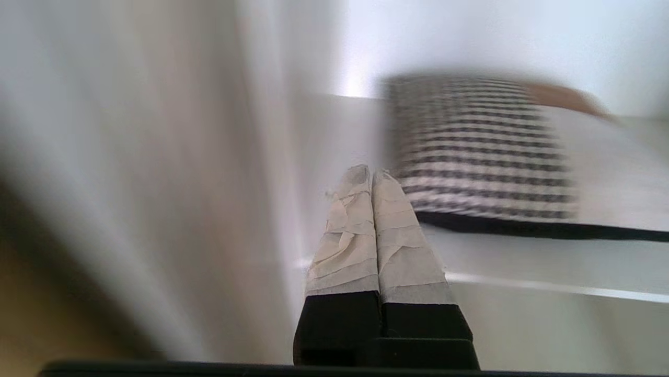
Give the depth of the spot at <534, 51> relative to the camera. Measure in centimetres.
64.5 centimetres
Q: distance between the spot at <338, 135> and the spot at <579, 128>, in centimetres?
41.2 centimetres
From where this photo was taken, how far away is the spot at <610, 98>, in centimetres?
69.7 centimetres
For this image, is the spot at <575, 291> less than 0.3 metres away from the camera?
No
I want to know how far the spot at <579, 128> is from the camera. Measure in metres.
0.525 metres
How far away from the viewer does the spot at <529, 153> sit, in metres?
0.475 metres
